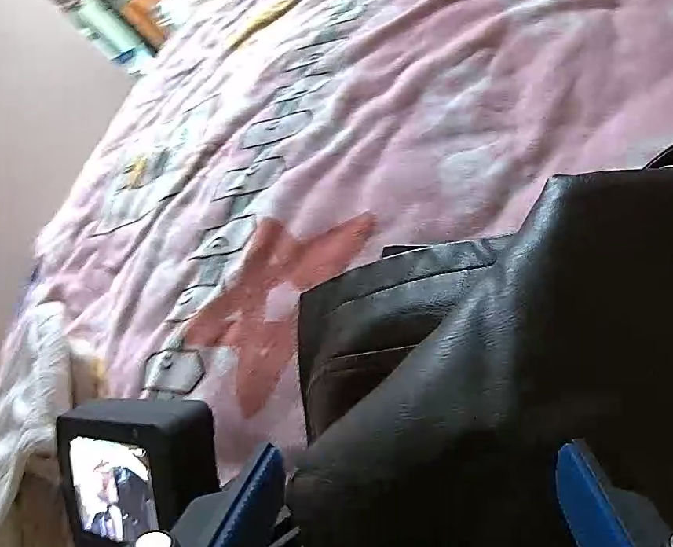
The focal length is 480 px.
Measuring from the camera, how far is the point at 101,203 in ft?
2.00

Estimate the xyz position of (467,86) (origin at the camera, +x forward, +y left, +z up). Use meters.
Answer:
(0.321, -0.088, 0.136)

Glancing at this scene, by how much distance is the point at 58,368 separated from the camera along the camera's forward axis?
36.0 cm

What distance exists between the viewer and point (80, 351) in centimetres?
39.6

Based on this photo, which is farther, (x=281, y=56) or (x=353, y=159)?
(x=281, y=56)

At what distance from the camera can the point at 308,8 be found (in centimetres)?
59.1

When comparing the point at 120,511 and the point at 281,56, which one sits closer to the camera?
the point at 120,511

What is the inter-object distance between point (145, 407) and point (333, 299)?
12.7 centimetres

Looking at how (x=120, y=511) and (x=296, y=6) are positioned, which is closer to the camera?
(x=120, y=511)

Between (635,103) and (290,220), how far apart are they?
0.24m

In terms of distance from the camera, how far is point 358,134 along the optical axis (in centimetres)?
35.7

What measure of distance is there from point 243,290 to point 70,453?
0.21 m

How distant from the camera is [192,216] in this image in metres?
0.44

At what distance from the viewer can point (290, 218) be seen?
0.35 meters

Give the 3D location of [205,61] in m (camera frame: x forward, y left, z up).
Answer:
(0.689, 0.213, 0.329)

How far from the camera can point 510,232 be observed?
24.1 centimetres

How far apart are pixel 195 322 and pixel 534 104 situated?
28.0 centimetres

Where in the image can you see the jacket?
(656, 349)
